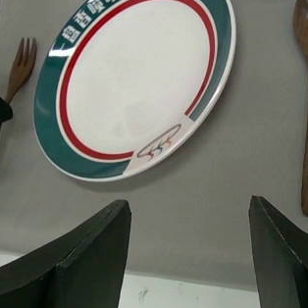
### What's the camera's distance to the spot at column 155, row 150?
28.2 centimetres.

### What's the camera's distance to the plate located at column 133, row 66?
34.3 centimetres.

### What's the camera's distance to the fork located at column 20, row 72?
42.7 centimetres.

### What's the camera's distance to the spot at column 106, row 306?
11.2 centimetres.

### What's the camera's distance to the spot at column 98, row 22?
38.0 centimetres.

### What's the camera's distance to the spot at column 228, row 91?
28.5 centimetres.

